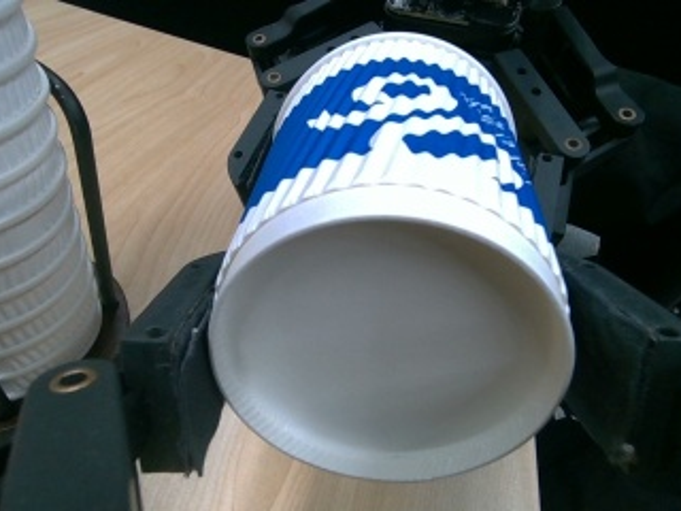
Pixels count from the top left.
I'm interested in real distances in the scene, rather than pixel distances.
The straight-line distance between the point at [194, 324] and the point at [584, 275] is 6.9 cm.
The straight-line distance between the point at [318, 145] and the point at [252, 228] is 1.9 cm.
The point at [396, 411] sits 8.0 cm from the camera.
